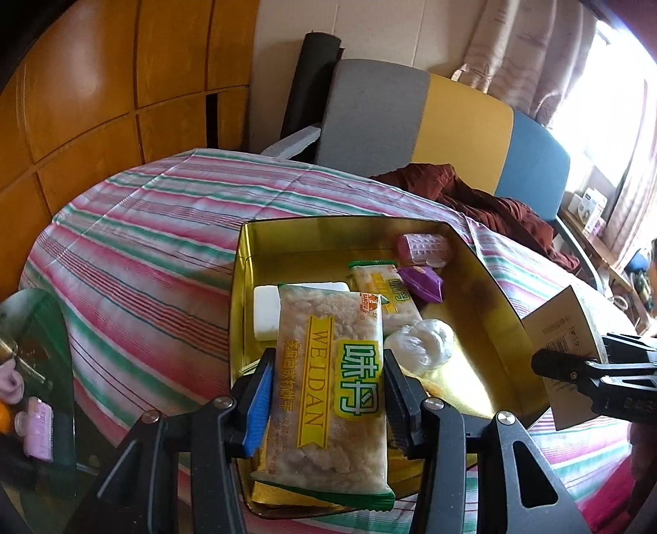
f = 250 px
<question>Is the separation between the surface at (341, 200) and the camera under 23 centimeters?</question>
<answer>no</answer>
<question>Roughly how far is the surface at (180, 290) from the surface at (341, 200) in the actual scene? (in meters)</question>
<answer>I get 0.301 meters.</answer>
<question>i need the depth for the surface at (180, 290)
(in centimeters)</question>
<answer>It's about 25.4 centimeters away.</answer>
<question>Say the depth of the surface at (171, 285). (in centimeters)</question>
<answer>I'd estimate 25.7 centimeters.</answer>
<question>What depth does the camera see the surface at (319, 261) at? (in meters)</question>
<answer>About 0.308 meters from the camera.</answer>
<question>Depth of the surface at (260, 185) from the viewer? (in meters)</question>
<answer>Roughly 0.438 meters.</answer>
